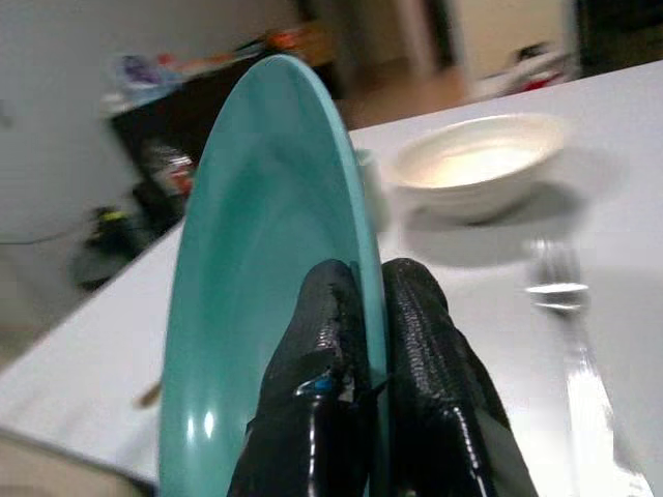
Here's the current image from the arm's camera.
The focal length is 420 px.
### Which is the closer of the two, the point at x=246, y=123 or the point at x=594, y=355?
the point at x=246, y=123

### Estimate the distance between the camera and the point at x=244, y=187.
approximately 18.9 centimetres

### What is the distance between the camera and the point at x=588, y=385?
approximately 21.8 centimetres

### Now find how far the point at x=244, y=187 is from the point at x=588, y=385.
approximately 20.2 centimetres

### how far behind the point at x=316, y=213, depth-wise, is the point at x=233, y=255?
approximately 6.6 centimetres

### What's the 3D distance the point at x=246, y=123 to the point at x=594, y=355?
approximately 22.1 centimetres

